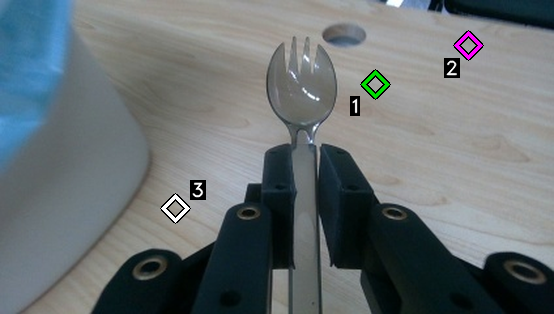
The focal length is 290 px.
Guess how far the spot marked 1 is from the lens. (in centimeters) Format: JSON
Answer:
{"estimate_cm": 27.6}
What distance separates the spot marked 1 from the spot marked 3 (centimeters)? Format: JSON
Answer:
{"estimate_cm": 21.4}
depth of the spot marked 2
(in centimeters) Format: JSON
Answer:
{"estimate_cm": 30.0}
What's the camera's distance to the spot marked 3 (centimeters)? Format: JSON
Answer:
{"estimate_cm": 21.6}
